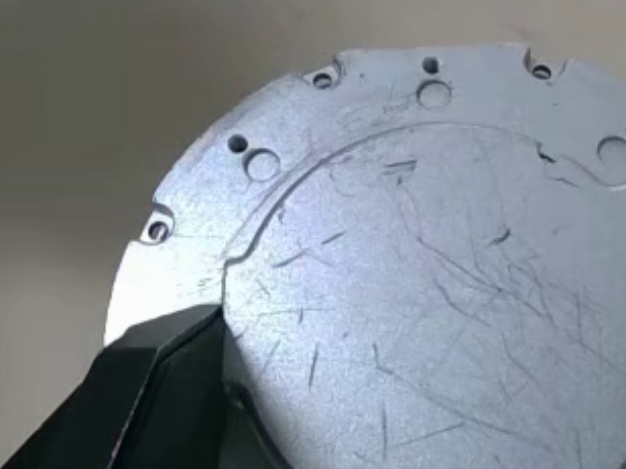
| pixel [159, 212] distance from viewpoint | 0.11 metres |
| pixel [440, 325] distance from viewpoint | 0.10 metres |
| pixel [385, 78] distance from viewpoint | 0.11 metres |
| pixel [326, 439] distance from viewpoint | 0.09 metres |
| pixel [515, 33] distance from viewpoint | 0.16 metres |
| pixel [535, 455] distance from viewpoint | 0.09 metres |
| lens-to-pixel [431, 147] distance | 0.10 metres |
